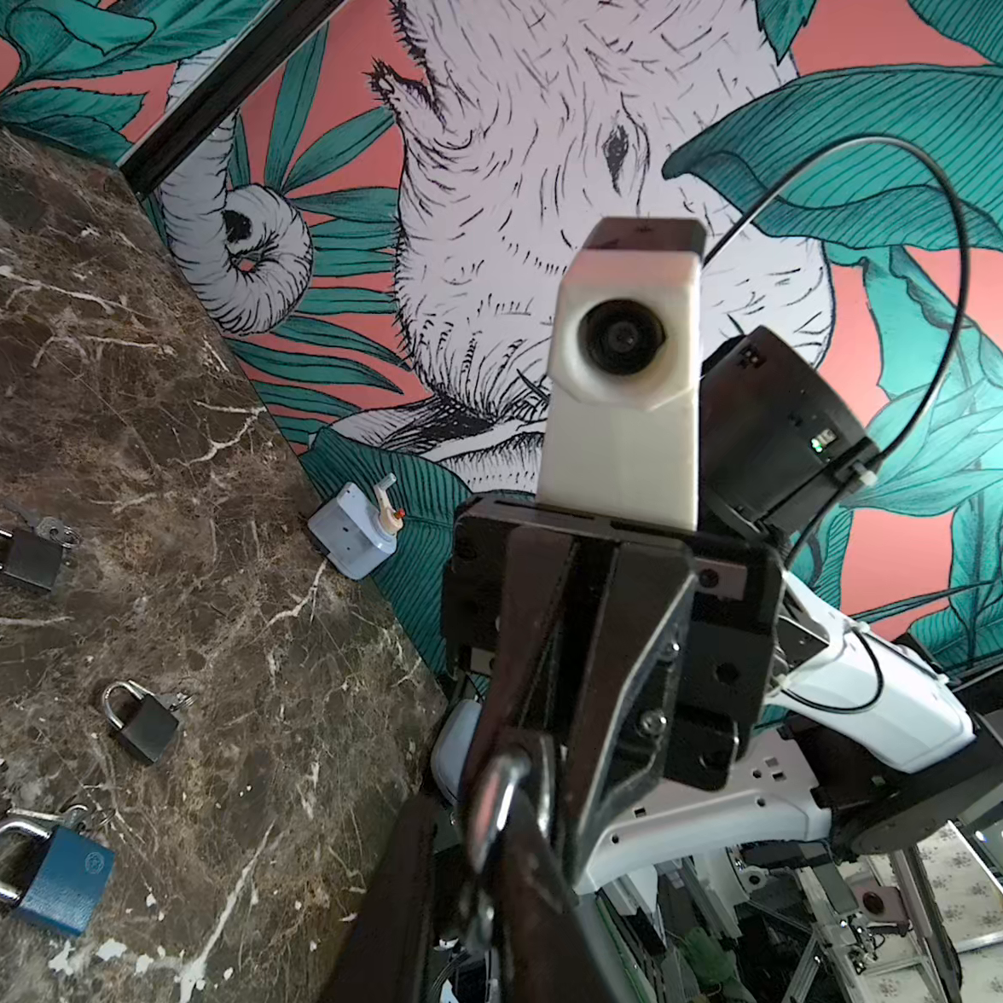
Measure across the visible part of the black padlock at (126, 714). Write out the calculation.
Real size ≈ 4.9 cm
Endpoints: (100, 704), (176, 733)
Size in the image = √((176 - 100)² + (733 - 704)²) = 81 px
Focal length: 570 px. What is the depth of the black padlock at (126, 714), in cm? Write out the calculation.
Depth = focal length · real size / size in the image = 570 · 4.9 / 81 = 34.5 cm
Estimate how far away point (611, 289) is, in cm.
13.4
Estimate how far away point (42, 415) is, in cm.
41.5
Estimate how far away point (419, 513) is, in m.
0.761
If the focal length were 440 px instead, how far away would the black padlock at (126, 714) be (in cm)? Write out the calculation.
Depth = focal length · real size / size in the image = 440 · 4.9 / 81 = 26.6 cm
